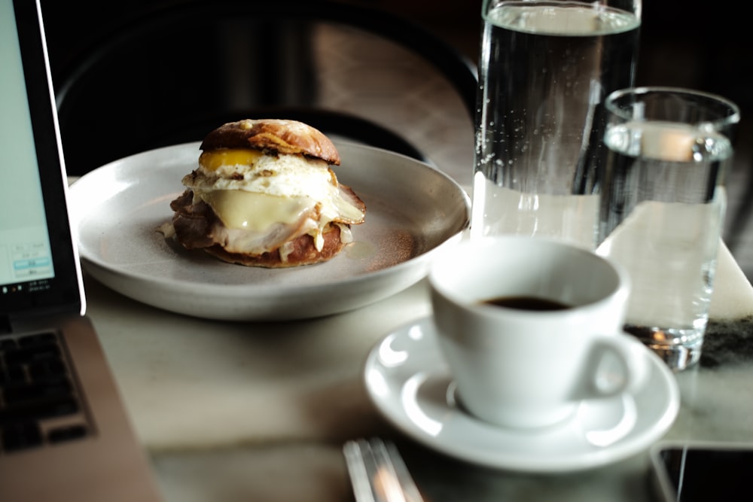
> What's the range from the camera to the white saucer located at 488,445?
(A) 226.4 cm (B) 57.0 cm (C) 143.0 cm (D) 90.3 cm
B
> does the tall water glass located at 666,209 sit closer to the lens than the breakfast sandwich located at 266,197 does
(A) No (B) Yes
B
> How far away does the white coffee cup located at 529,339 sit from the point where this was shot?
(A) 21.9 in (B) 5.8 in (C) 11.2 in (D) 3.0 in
A
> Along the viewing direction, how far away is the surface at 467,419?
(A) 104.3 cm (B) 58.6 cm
B
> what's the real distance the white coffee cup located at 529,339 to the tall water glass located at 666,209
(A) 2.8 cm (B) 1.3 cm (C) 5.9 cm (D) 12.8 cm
D
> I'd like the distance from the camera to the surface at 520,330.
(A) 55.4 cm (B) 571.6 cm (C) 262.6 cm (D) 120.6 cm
A
